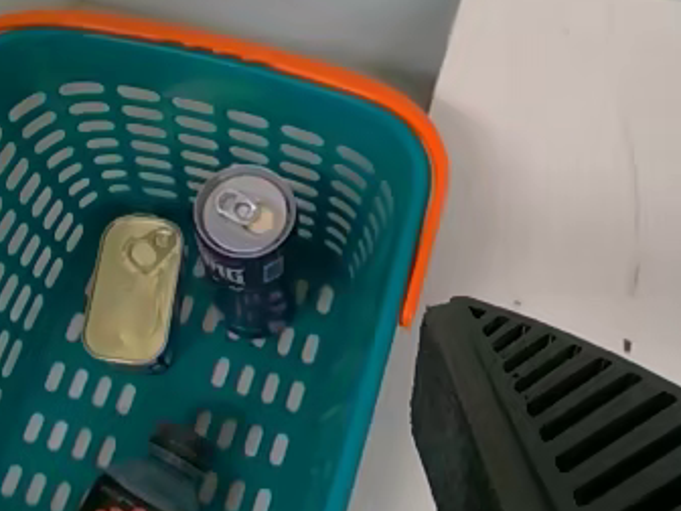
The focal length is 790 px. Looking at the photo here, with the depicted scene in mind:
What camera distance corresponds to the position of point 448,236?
1.437ft

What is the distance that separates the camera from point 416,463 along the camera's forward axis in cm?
39.2

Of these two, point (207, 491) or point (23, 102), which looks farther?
point (207, 491)

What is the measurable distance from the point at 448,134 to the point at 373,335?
0.518 ft

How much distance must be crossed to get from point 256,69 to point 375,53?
20.7 cm

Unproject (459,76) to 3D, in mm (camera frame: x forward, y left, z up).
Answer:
(475, -69, 105)

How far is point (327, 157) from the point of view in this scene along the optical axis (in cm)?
46.5

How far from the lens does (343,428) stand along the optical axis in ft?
1.114

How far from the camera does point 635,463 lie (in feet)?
0.290

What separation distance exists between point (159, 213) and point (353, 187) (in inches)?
6.83

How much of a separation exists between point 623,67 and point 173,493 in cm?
36.1

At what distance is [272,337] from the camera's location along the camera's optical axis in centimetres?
55.1

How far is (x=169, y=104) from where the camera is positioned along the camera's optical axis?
46.8 centimetres

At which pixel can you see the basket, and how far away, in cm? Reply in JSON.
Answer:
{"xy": [369, 384], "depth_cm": 33.5}

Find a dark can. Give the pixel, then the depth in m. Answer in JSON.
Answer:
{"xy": [246, 252], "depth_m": 0.412}

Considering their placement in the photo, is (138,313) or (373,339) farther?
(138,313)

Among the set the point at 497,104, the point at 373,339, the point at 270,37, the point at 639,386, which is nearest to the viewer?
the point at 639,386

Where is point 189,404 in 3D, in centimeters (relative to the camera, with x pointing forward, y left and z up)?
(53.2, 10.3, -10.1)

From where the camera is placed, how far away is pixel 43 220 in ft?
1.647

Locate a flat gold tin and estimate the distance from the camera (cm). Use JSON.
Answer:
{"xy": [132, 290], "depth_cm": 50.5}
